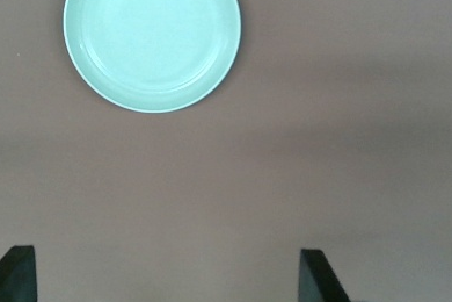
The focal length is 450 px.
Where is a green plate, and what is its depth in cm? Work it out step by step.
Position in the image: (153, 24)
Edges: (63, 24), (241, 24)
Apparent size = 241 − 63 = 178 px
Real size ≈ 19.9 cm
Depth = focal length × real size / apparent size = 450 × 19.9 / 178 = 50.3 cm
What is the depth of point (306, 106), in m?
0.560
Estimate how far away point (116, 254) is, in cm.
61.7
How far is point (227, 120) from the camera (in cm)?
56.4
